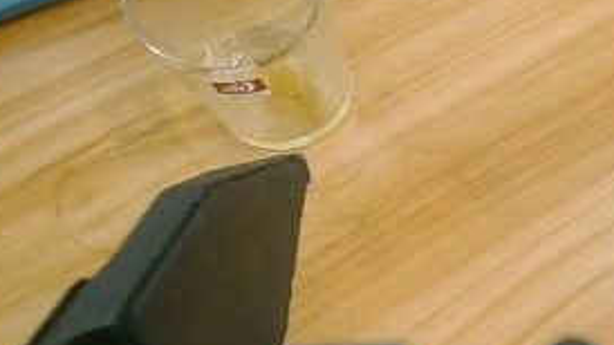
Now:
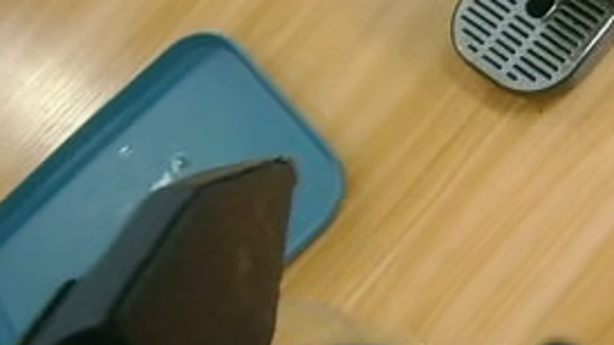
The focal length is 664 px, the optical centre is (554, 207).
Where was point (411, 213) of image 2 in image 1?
out of view
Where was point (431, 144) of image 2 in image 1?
out of view
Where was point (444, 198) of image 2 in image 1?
out of view
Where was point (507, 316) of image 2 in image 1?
[452, 73]
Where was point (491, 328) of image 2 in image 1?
[432, 78]
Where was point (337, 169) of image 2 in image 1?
out of view
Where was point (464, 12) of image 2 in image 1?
out of view
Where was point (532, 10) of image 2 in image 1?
out of view
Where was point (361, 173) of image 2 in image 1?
out of view
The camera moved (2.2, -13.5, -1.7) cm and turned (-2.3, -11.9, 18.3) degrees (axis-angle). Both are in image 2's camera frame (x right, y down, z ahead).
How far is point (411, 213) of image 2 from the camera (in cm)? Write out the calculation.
Same point in image 1: out of view, so can't triangulate
Depth by eye ≈ 38.9 cm
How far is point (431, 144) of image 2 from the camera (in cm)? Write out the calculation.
Same point in image 1: out of view, so can't triangulate
Depth by eye ≈ 39.8 cm
